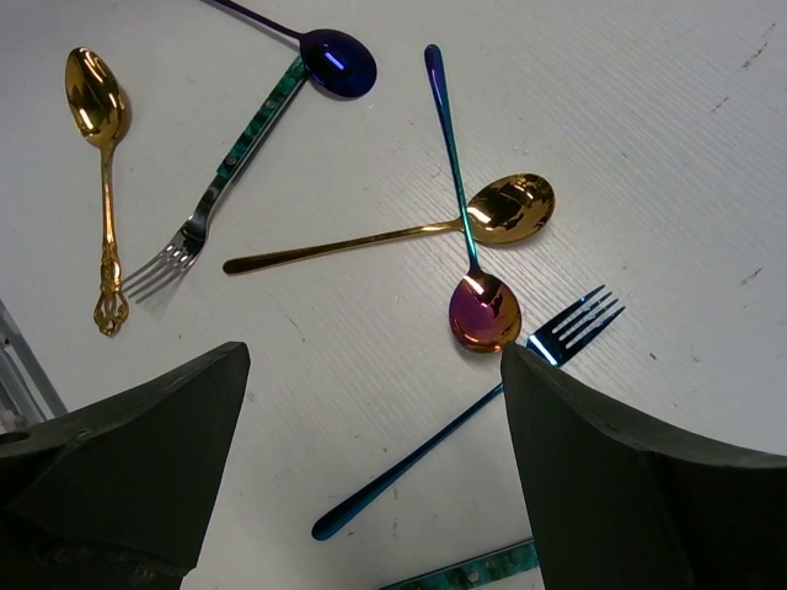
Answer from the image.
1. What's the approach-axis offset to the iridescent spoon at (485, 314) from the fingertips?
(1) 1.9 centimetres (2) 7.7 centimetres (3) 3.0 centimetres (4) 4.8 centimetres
(2)
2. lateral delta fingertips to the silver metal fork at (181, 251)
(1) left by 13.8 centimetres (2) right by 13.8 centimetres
(1)
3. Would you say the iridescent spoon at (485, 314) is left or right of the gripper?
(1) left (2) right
(2)
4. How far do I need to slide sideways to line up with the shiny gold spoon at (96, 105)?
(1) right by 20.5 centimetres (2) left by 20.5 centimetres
(2)
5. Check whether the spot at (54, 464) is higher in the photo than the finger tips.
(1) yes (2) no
(2)
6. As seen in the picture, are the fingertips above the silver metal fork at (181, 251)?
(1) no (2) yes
(1)
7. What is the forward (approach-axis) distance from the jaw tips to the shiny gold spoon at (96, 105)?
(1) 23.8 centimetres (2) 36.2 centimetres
(1)
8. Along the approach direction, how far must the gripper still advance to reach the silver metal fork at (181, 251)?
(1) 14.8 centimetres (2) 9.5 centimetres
(1)
